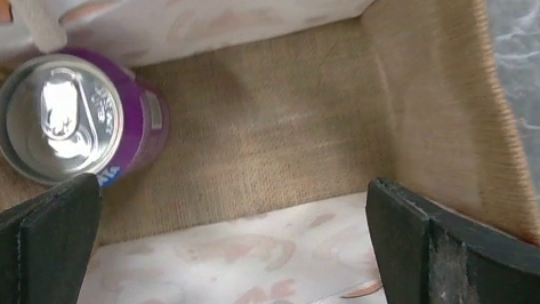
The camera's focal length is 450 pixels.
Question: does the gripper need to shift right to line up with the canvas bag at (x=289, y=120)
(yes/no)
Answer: yes

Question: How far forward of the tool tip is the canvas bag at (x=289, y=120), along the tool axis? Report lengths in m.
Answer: It's 0.113 m.

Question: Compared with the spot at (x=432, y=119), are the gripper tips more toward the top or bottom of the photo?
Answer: The gripper tips are closer to the bottom edge than the spot at (x=432, y=119).

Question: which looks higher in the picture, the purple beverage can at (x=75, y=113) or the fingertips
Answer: The purple beverage can at (x=75, y=113) is higher in the picture.

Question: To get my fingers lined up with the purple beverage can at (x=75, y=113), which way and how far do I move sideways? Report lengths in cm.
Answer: From here, 6.9 cm to the left.

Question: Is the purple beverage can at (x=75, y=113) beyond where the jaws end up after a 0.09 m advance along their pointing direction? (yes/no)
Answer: no

